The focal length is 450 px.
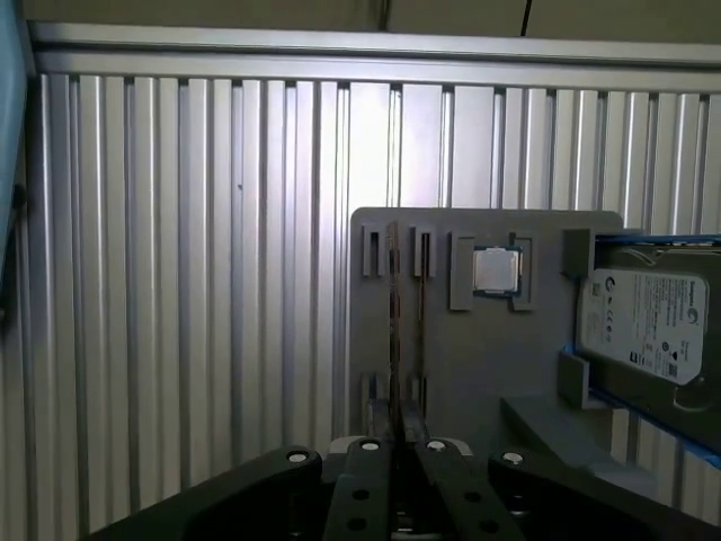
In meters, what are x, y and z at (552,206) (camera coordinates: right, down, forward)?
(0.145, -0.052, 0.337)

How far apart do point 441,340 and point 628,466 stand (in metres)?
0.146

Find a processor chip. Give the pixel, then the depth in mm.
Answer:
[497,271], 325 mm

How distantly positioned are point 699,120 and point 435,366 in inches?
10.96

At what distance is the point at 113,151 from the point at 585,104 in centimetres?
35.6

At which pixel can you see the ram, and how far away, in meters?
(420, 328), 0.333 meters

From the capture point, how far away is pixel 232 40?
325 millimetres

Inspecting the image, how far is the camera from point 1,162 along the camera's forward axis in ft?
0.952

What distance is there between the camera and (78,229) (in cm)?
33.2

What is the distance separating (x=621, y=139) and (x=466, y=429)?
0.251 meters

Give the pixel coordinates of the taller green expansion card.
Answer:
(394, 328)

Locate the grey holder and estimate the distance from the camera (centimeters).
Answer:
[473,372], 33.8 centimeters

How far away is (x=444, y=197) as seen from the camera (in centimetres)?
33.5

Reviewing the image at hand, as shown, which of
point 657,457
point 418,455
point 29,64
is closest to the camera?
point 418,455

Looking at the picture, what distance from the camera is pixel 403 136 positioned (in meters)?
0.333

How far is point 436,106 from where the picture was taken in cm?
33.2

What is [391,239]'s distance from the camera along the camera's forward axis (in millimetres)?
325

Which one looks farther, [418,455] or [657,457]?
[657,457]

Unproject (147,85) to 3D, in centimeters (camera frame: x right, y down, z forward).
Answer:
(-15.9, -14.1, 32.8)

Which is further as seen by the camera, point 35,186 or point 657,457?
point 657,457

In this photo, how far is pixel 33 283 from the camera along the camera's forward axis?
0.333 metres
